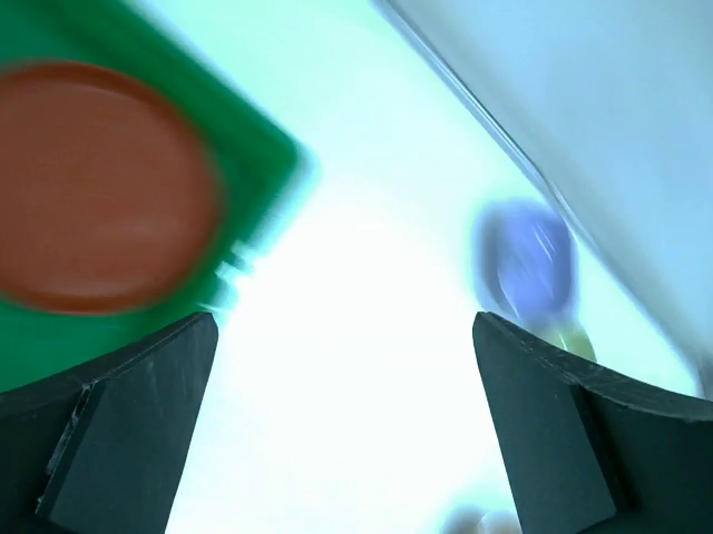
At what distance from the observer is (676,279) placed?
2.233 ft

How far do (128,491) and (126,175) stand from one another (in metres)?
0.28

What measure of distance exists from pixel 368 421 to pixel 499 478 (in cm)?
20.6

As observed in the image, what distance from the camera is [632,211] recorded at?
607mm

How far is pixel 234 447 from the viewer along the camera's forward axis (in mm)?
356

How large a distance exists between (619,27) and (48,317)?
0.55m

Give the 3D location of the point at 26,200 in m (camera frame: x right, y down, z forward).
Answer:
(-0.221, -0.048, 0.286)

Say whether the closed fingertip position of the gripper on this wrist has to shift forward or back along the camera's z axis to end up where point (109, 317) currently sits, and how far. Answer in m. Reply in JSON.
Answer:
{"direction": "forward", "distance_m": 0.165}

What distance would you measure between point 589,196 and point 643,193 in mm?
67

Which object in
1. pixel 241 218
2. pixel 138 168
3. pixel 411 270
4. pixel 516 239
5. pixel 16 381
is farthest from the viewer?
pixel 516 239

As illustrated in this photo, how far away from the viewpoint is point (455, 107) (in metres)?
0.53

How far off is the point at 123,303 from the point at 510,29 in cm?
46.8

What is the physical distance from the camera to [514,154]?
0.59 metres

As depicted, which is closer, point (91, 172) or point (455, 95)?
point (91, 172)

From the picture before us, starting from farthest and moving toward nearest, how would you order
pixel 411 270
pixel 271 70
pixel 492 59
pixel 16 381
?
pixel 492 59 > pixel 411 270 > pixel 271 70 > pixel 16 381

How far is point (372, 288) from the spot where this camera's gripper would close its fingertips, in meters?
0.29

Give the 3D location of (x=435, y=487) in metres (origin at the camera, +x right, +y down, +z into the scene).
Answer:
(0.080, 0.229, 0.461)

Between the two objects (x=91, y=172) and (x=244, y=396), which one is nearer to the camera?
(x=91, y=172)

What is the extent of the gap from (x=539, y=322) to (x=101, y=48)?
529 mm

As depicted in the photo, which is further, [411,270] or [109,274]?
[411,270]

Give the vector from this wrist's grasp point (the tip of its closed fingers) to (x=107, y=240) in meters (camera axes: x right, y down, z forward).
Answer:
(-0.175, -0.039, 0.160)

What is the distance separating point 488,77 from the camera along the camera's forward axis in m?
0.53

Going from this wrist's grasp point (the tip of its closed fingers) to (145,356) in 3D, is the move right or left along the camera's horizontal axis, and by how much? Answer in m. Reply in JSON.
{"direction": "left", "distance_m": 0.045}

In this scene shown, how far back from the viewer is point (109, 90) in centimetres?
31.6

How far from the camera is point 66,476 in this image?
2.96 inches

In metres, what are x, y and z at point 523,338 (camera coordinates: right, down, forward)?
(0.043, 0.017, 0.114)

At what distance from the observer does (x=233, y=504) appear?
13.85 inches
